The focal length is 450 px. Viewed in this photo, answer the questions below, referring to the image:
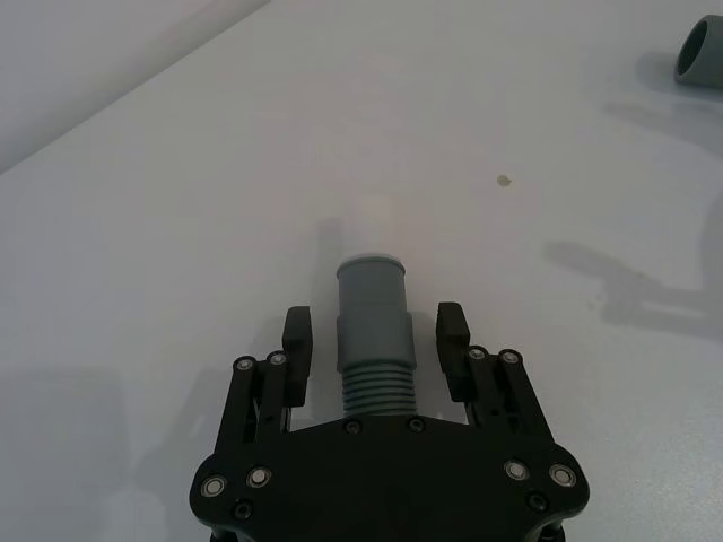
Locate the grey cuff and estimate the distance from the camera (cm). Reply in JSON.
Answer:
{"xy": [373, 296], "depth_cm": 15.8}

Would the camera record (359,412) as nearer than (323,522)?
No

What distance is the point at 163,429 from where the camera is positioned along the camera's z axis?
0.529 feet

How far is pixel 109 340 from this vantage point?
0.575 ft

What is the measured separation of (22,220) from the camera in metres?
0.202

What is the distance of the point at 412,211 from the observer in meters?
0.198

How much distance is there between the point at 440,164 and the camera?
20.9 centimetres

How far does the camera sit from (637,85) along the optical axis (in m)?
0.226

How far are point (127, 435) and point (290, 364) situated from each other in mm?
70

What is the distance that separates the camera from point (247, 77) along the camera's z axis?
0.236 meters

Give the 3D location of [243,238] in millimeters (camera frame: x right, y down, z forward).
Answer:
(-52, -15, 196)

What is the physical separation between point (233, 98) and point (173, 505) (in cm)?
18.7

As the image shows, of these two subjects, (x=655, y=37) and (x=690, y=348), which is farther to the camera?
(x=655, y=37)

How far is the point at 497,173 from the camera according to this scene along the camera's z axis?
0.673 ft

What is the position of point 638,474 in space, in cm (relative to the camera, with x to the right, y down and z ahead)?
(9.4, 6.8, 14.8)

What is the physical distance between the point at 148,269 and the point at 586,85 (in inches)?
9.11

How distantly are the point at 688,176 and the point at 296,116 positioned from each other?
0.186m

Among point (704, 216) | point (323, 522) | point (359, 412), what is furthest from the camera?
point (704, 216)
